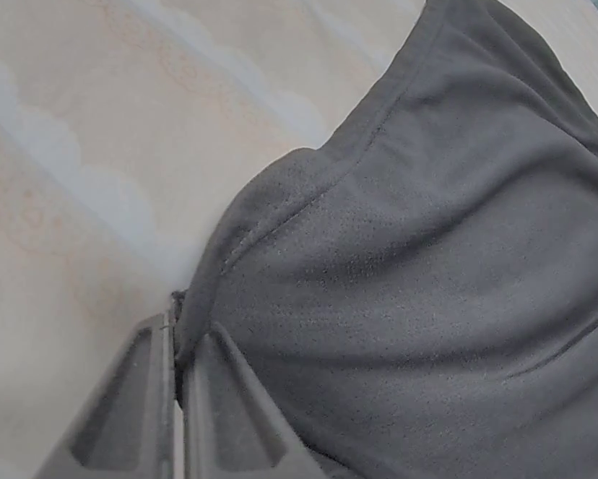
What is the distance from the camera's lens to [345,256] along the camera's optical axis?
0.124 metres

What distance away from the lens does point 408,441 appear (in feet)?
0.397

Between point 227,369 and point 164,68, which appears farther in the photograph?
point 164,68

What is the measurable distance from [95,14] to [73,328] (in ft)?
0.373

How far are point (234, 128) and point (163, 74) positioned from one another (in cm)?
3.3

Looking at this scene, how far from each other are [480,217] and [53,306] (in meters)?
0.167

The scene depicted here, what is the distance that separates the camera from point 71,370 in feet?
0.274

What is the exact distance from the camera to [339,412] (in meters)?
0.115

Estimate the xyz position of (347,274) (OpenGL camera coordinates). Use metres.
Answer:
(0.015, -0.011, -0.123)

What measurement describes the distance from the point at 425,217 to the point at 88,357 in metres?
0.121

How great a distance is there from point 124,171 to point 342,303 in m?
0.077

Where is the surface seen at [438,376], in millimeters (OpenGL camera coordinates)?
(48, -47, -131)

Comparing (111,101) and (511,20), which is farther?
(511,20)

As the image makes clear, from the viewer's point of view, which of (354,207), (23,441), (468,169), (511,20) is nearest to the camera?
(23,441)

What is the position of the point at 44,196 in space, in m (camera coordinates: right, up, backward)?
(-0.069, 0.009, -0.088)

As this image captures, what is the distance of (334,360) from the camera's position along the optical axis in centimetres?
11.5

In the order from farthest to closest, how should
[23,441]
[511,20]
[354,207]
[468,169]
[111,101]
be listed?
[511,20]
[468,169]
[354,207]
[111,101]
[23,441]

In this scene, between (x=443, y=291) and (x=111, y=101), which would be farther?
(x=443, y=291)

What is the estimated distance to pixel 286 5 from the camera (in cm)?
16.8

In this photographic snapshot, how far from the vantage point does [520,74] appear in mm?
247

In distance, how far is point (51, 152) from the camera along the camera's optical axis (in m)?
0.091

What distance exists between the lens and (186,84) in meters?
0.123

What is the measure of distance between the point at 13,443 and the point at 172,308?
53 millimetres
